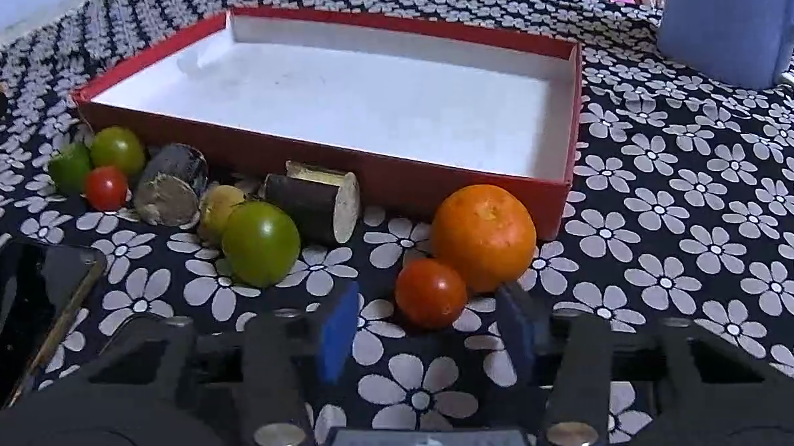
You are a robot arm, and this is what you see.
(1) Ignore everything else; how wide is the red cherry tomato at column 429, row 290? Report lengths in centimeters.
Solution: Approximately 2.6 centimeters.
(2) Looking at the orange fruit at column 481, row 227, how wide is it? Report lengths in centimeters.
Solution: Approximately 4.1 centimeters.
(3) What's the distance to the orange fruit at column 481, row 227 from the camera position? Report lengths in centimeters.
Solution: Approximately 18.6 centimeters.
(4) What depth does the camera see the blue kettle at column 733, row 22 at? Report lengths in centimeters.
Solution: Approximately 39.3 centimeters.
